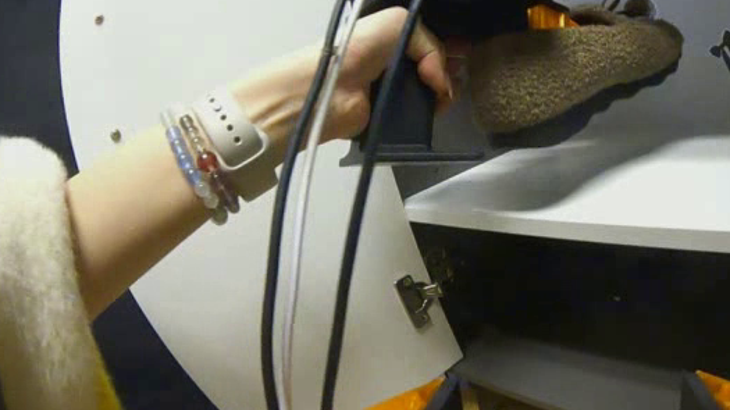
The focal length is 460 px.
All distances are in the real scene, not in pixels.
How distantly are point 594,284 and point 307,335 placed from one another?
0.352m

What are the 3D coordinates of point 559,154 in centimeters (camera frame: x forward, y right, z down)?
(44.0, 20.6, -6.2)

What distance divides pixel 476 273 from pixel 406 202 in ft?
0.417

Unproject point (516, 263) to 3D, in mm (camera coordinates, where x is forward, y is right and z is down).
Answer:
(508, 179, 81)

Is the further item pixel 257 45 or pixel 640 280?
pixel 640 280

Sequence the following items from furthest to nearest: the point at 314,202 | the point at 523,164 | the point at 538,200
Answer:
the point at 523,164 → the point at 314,202 → the point at 538,200

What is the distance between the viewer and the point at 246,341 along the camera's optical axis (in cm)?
34.3

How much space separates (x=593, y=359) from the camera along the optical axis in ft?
1.203

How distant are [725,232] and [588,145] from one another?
11.38 inches

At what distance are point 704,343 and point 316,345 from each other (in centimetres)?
35.6

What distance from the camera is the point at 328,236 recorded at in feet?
1.250

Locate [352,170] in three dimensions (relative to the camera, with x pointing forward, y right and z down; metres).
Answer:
(0.390, -0.012, -0.033)

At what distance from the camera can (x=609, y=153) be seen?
1.250ft

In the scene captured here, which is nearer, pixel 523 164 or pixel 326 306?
pixel 326 306

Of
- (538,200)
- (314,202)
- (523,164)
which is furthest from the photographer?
(523,164)

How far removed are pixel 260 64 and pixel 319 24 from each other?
6.9 cm

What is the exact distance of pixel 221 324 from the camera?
33.3cm

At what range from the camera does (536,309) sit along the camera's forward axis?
0.490 meters

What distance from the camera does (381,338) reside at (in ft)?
1.329

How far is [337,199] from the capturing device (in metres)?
0.383

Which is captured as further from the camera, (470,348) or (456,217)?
(470,348)

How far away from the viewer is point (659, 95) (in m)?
0.405

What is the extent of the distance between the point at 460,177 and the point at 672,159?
21.8 centimetres
